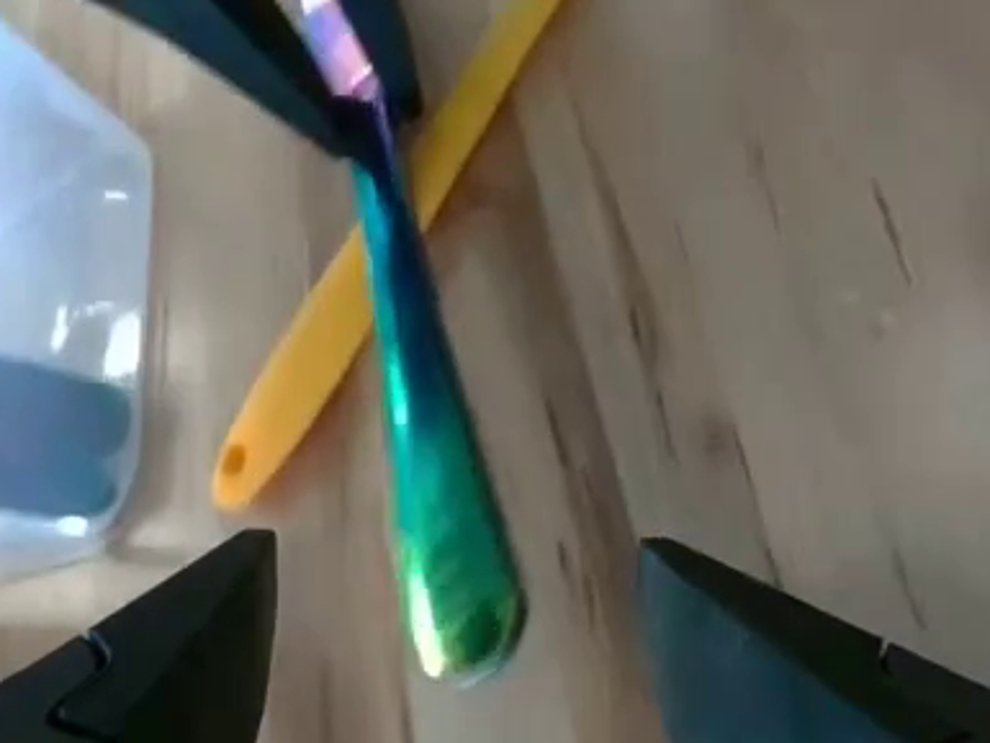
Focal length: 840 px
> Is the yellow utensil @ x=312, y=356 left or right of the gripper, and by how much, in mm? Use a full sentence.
In the left-right direction, the yellow utensil @ x=312, y=356 is displaced from the claw by 23 mm left.
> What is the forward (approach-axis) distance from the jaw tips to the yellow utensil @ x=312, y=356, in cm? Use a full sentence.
The yellow utensil @ x=312, y=356 lies ahead of the gripper tips, along the gripper axis, by 5.6 cm.
